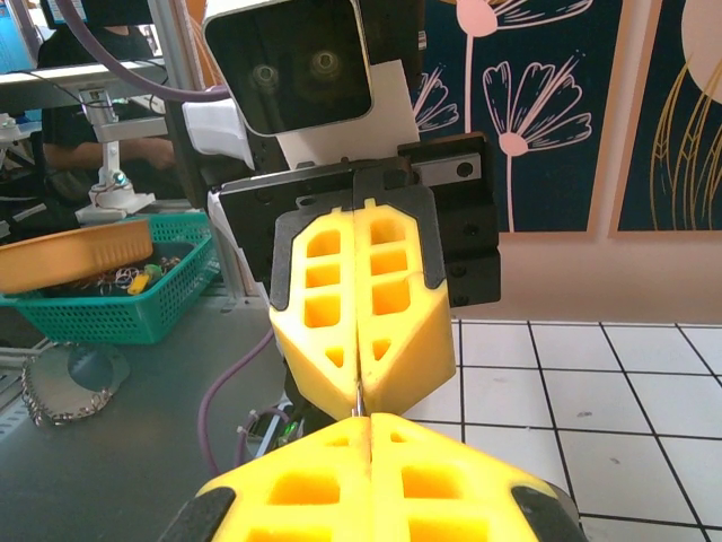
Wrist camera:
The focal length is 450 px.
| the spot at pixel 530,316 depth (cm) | 71.7 |
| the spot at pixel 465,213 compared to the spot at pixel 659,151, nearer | spot at pixel 465,213 |
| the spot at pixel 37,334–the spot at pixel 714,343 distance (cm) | 104.8 |
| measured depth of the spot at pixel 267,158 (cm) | 30.0 |
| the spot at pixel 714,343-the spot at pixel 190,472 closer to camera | spot at pixel 190,472 |
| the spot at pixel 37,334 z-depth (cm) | 76.8 |
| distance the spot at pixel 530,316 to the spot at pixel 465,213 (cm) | 60.3 |
